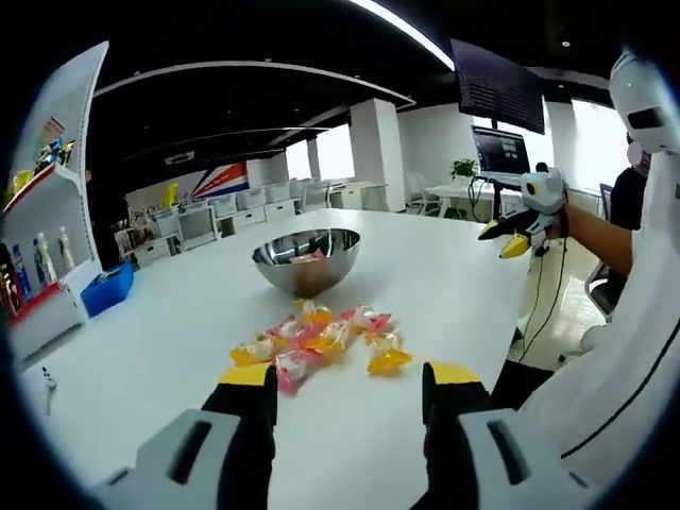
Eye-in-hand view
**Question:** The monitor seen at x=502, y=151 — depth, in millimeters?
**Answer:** approximately 763 mm

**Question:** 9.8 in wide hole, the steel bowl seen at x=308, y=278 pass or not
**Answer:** yes

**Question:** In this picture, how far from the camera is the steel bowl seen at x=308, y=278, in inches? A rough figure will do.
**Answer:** approximately 13 in

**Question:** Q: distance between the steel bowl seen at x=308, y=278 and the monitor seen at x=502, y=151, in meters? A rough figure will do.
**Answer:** approximately 1.02 m

